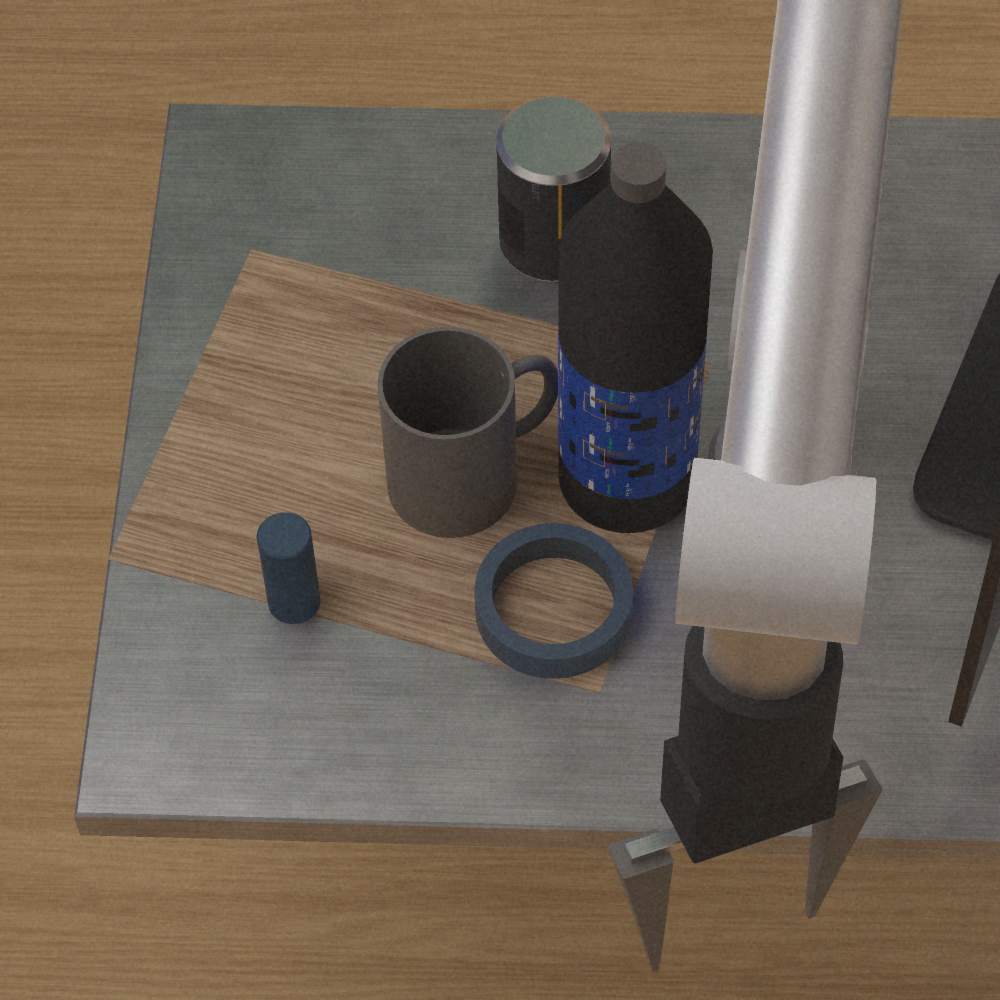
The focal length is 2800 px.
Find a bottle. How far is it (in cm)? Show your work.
Location: (631, 347)
Opposite edges: (558, 337), (706, 337)
Apparent span = 706 - 558 = 148 px
True span ≈ 8.6 cm
Depth = focal length * true span / apparent span = 2800 * 8.6 / 148 = 162.7 cm
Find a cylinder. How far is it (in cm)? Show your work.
Location: (289, 567)
Opposite edges: (262, 572), (315, 563)
Apparent span = sqrt((315 - 262)^2 + (572 - 563)^2) = 54 px
True span ≈ 3.3 cm
Depth = focal length * true span / apparent span = 2800 * 3.3 / 54 = 171.1 cm
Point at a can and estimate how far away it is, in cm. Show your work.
Location: (547, 177)
Opposite edges: (553, 96), (553, 281)
Apparent span = 281 - 96 = 185 px
True span ≈ 12.6 cm
Depth = focal length * true span / apparent span = 2800 * 12.6 / 185 = 190.7 cm
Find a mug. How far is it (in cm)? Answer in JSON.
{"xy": [452, 402], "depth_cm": 178.4}
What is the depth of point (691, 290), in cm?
157.9
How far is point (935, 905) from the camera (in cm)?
238.0
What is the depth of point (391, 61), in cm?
290.2
